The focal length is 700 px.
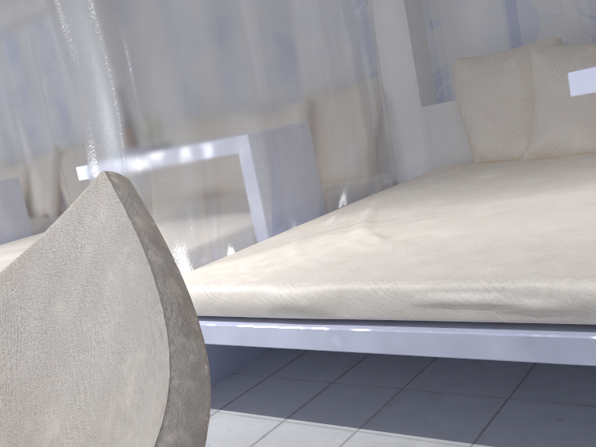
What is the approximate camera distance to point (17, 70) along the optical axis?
4265 mm

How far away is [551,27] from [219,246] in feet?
6.39

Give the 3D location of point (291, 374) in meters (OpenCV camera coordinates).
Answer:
(-0.02, 0.47, 2.18)

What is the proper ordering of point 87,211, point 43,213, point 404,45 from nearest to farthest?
point 87,211, point 404,45, point 43,213

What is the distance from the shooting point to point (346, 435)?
171 cm

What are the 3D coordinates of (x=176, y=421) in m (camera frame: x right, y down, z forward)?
(-0.11, 0.19, 0.65)

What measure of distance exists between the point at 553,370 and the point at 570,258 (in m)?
0.57

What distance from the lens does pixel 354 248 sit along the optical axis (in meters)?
1.86

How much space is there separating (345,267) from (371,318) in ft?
0.63

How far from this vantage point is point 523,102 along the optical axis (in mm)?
3135

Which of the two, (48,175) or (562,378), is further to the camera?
(48,175)

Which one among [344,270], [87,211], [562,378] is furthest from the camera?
[562,378]

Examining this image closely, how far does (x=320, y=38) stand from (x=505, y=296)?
1.93 m

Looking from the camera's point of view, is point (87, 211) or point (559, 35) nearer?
point (87, 211)

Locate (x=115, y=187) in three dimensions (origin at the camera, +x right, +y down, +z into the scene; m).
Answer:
(-0.26, -0.05, 1.00)

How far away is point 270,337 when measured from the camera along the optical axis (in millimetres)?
1696

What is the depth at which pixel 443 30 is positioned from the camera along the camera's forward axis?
3.57 metres

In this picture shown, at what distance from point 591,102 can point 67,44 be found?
2039 mm

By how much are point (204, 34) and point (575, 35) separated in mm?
1802

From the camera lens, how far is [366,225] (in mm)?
2119

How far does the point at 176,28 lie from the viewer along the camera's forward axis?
225 cm

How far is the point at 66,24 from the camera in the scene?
1985mm

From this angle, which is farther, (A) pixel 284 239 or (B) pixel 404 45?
(B) pixel 404 45
